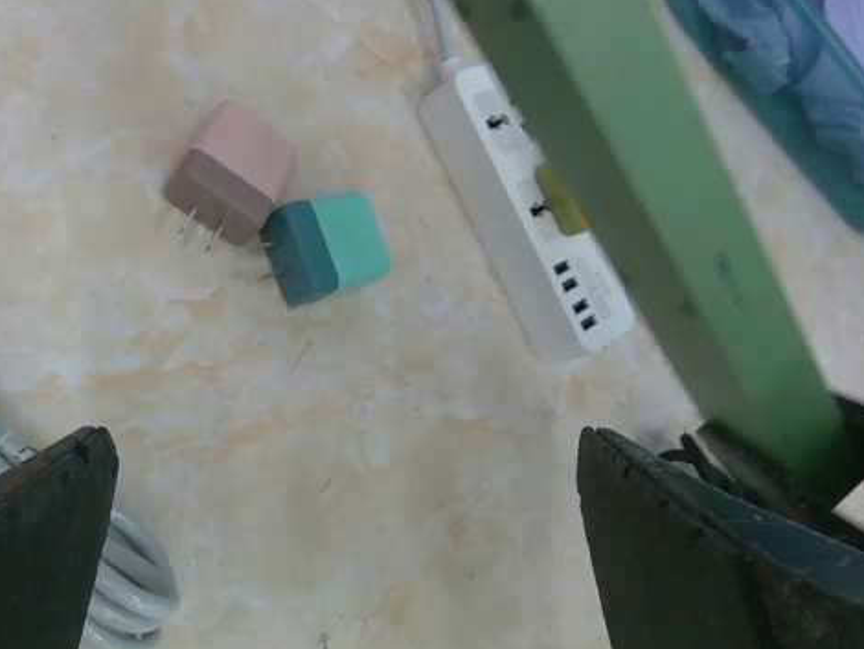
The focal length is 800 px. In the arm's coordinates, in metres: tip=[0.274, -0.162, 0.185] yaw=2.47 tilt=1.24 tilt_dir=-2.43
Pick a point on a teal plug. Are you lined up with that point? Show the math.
Teal plug: at (324, 247)
Spot straight below the gripper: (114, 529)
Offset right in the picture ≈ 0.070 m
Offset up in the picture ≈ 0.118 m
Picture right, in the arm's axes = (cos(yaw), sin(yaw)) = (cos(2.47), sin(2.47)) = (-0.783, 0.622)
Picture up, in the arm's axes = (-sin(yaw), cos(yaw)) = (-0.622, -0.783)
Move = offset right × picture right + offset up × picture up = 0.070 × (-0.783, 0.622) + 0.118 × (-0.622, -0.783) = (-0.128, -0.049) m
New position = tip + move = (0.274, -0.162) + (-0.128, -0.049) = (0.146, -0.211) m
Length of the move = √((-0.128)² + (-0.049)²) = 0.137 m
Lined up (within 0.02 m)? 0.137 ≥ 0.02, so no
